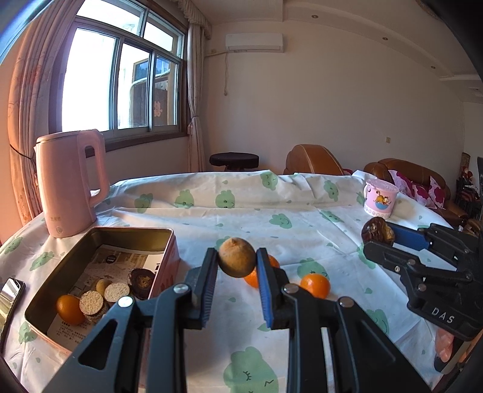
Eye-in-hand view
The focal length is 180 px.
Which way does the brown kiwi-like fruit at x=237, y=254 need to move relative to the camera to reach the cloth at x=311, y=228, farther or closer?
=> farther
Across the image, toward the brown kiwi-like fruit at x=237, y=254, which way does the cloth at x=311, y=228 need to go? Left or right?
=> left
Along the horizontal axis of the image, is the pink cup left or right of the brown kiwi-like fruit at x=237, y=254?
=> right
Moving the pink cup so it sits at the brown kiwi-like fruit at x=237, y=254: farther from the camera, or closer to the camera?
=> closer
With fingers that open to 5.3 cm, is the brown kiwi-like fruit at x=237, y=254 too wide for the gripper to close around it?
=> no
